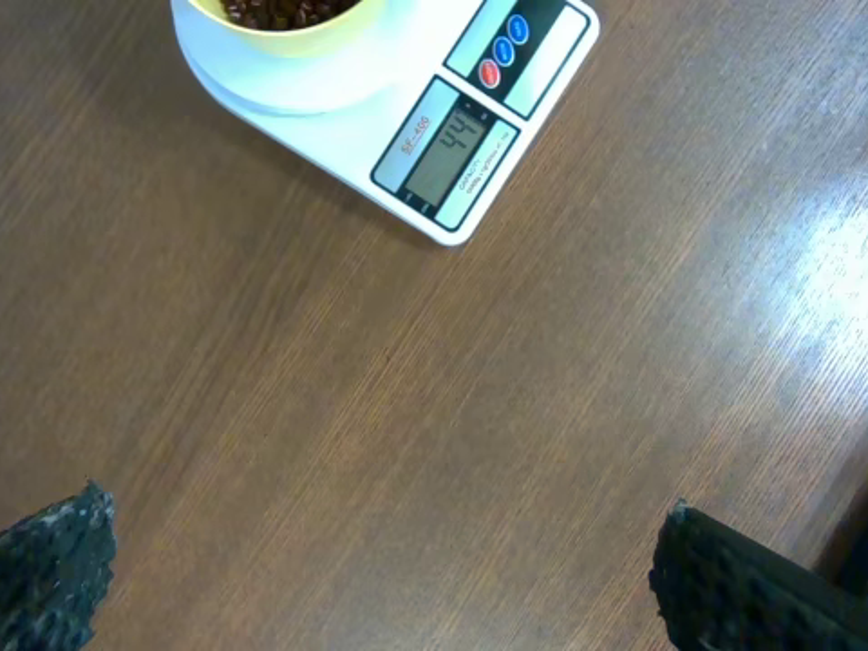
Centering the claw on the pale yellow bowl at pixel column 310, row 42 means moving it 3.9 cm to the left and 7.1 cm up.
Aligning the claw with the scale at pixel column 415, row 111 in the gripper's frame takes 1.2 cm to the right and 3.7 cm up.
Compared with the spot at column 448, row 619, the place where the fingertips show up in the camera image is higher.
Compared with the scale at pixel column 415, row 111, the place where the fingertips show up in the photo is lower.
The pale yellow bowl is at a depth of 27.8 cm.
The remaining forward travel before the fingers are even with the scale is 26.2 cm.
